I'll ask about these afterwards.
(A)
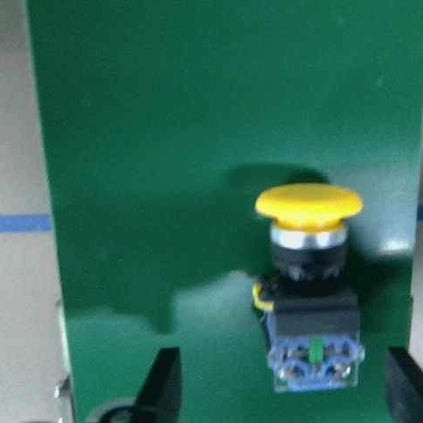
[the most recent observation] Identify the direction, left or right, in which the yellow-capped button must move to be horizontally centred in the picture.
left

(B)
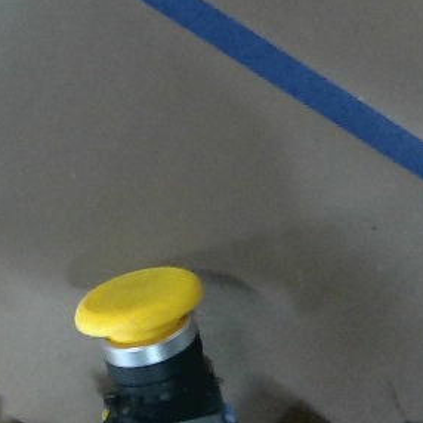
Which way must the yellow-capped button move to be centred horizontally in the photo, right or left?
right

